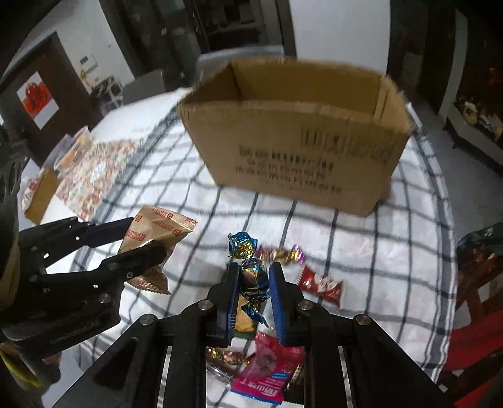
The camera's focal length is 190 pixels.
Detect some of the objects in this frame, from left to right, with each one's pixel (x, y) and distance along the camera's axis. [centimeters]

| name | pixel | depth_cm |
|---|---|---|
| grey chair | [152, 83] | 63.3 |
| grey chair | [207, 64] | 54.6 |
| gold wrapped candy | [230, 357] | 16.6 |
| pink snack packet | [264, 379] | 14.6 |
| purple gold wrapped candy | [269, 255] | 22.2 |
| red candy packet | [330, 290] | 18.6 |
| cardboard box | [331, 135] | 14.3 |

